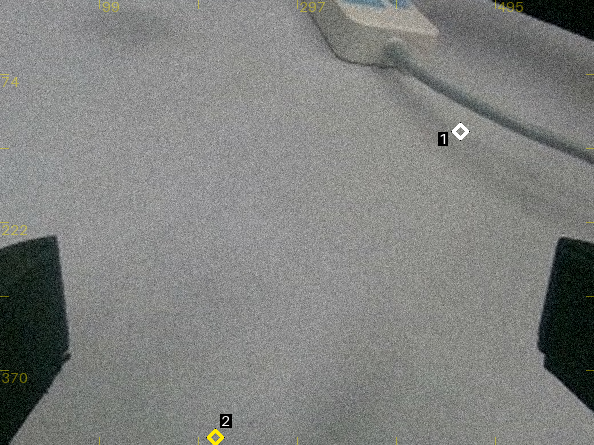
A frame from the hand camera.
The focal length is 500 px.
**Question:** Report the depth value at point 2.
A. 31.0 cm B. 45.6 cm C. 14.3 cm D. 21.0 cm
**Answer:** C

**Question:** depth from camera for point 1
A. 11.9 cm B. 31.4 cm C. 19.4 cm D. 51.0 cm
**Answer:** B

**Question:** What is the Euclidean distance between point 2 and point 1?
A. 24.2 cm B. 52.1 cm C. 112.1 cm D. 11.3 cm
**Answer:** A

